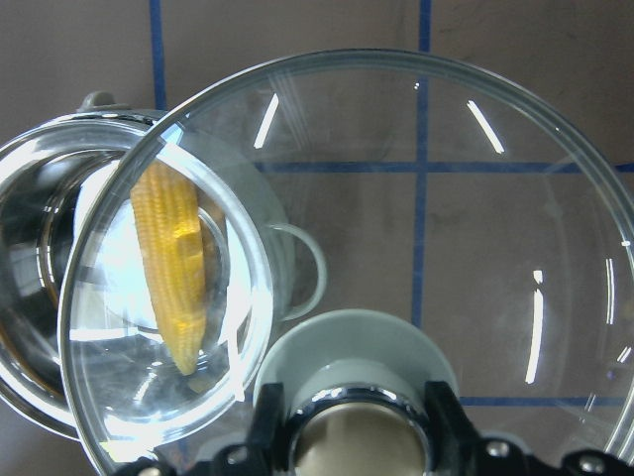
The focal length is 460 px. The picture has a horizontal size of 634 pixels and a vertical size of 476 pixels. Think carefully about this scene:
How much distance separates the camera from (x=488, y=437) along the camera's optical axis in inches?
4.53

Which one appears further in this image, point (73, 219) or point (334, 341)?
point (73, 219)

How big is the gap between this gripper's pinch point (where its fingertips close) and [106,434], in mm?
118

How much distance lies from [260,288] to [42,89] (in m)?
0.31

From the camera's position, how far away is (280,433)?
0.456 ft

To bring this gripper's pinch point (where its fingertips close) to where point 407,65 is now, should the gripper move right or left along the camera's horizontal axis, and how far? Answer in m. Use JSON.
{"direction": "right", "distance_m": 0.021}

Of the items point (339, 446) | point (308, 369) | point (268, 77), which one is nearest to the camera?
point (339, 446)

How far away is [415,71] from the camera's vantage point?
0.17 m

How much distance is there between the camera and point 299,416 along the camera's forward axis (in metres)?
0.13

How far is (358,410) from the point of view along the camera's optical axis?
132 mm

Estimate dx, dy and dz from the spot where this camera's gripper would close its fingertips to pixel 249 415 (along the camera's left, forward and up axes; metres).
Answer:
(0.060, 0.142, -0.059)

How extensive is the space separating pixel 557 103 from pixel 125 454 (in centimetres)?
42.3

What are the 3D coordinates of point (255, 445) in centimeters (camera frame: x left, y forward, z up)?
(1.7, 11.5, -5.3)

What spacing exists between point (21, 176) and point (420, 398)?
12.37 inches

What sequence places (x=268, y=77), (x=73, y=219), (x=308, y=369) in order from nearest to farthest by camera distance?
(x=308, y=369)
(x=268, y=77)
(x=73, y=219)

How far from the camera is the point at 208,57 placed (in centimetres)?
41.6

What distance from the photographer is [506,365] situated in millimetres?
459

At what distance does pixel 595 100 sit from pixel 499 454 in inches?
15.85

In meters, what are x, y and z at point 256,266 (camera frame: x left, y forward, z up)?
(0.043, 0.296, -0.020)

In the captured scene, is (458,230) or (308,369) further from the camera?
(458,230)

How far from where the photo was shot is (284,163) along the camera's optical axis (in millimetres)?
345

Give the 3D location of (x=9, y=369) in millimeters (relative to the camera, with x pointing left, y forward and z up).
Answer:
(253, 366, -108)

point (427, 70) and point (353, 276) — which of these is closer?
point (427, 70)

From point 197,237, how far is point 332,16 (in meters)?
0.23

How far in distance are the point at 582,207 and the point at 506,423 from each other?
0.23 m

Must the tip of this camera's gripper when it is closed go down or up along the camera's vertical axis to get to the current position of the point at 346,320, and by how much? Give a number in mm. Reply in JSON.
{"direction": "up", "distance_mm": 31}

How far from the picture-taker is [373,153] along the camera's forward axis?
40.5 cm
